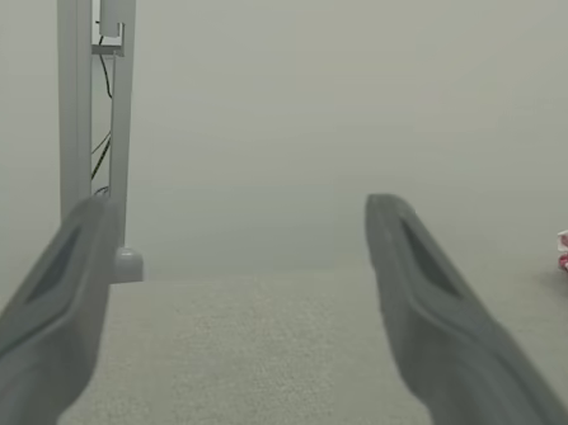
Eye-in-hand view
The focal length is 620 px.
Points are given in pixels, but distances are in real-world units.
Query: Measure how far the spot at pixel (x=41, y=78) and the spot at pixel (x=160, y=406) are from each other.
Result: 0.409 m.
Query: is the spot at pixel (x=41, y=78) further away than 1 m from cam
Result: No.
Query: Determine the distance from the spot at pixel (x=233, y=108) to the spot at pixel (x=447, y=360).
Result: 0.638 m.
Query: In this picture, how far from the camera is the spot at pixel (x=233, y=108)?
Result: 0.694 m.
Query: The spot at pixel (x=160, y=406) is less than 0.59 m from camera, true?
Result: Yes.
